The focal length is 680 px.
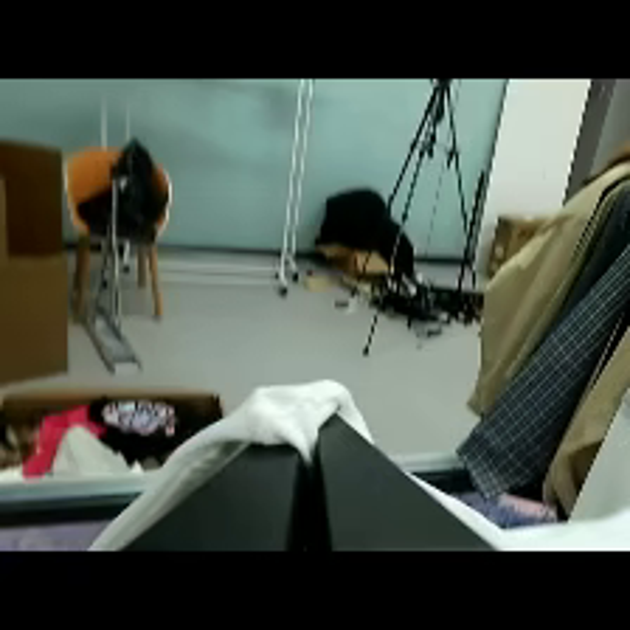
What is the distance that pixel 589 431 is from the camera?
3.942 feet

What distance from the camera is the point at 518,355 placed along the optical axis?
54.50 inches

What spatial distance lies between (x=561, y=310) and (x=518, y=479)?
344mm

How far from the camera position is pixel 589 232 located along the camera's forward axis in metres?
1.213

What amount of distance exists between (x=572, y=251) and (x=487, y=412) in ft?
1.197

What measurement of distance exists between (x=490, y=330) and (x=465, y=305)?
148.56 inches

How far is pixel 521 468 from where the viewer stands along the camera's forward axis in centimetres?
134.1

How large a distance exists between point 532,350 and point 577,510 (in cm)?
31.8

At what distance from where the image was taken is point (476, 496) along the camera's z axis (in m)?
1.387

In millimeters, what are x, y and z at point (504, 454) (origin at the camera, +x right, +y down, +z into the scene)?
(425, 259, 1359)

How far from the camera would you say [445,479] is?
4.636ft

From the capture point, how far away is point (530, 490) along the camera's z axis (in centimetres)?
136.6

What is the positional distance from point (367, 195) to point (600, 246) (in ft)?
12.965

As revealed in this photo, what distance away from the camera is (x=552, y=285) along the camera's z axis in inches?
51.55

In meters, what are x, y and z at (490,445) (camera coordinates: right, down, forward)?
(0.402, 0.245, 1.379)

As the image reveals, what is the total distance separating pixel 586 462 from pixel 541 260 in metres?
0.399

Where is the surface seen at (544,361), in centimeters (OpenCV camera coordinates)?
(48.1, 6.8, 129.7)

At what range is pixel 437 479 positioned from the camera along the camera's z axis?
141.0 centimetres
